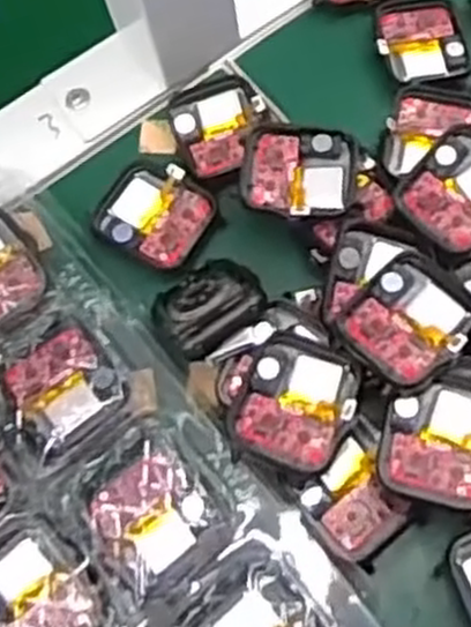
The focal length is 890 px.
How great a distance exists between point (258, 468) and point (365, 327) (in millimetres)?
58

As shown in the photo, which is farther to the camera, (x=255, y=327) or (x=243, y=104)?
(x=243, y=104)

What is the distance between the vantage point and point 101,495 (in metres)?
0.313

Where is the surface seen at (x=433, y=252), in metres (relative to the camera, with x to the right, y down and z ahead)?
(0.071, -0.022, 0.315)

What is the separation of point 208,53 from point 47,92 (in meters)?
0.071

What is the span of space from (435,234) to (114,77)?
0.155 m

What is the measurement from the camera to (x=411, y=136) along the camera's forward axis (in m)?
0.341

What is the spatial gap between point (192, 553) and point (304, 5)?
22.6cm

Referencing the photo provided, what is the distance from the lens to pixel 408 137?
0.341 meters

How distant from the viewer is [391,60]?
35.8 centimetres

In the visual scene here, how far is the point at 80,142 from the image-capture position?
36.6 centimetres

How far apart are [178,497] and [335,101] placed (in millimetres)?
172

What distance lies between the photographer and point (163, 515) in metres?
0.312

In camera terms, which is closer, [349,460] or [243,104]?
[349,460]

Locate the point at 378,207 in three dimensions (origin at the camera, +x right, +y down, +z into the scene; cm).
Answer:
(5.3, -4.0, 32.8)

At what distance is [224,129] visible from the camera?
0.359 metres

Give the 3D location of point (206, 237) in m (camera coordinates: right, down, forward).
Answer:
(-0.011, -0.030, 0.347)

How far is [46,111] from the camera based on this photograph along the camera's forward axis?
0.370 metres

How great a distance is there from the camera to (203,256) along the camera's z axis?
34.5 centimetres

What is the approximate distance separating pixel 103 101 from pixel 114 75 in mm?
12
